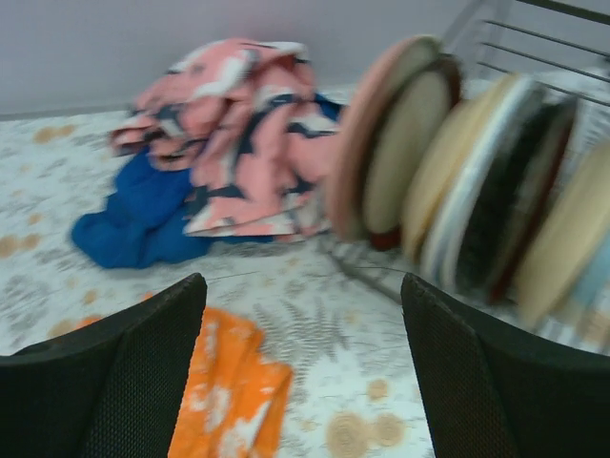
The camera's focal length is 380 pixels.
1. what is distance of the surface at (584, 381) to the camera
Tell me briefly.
Approximately 5.1 centimetres.
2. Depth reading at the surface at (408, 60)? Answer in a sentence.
It's roughly 30.4 centimetres from the lens.
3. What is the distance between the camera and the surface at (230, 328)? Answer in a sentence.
Its depth is about 41.3 centimetres.
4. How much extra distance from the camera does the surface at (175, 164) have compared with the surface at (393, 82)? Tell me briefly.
Around 16.2 centimetres deeper.
